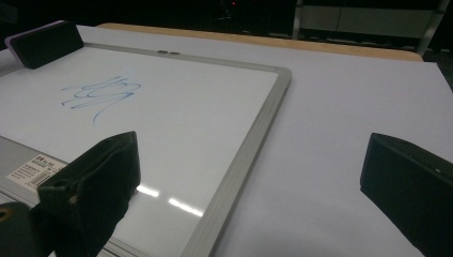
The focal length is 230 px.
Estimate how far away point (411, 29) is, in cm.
132.8
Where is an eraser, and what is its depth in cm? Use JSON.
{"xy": [46, 44], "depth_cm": 39.5}
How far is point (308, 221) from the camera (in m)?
0.167
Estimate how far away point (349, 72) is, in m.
0.333
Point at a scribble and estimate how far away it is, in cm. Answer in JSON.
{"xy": [99, 93], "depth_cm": 31.5}
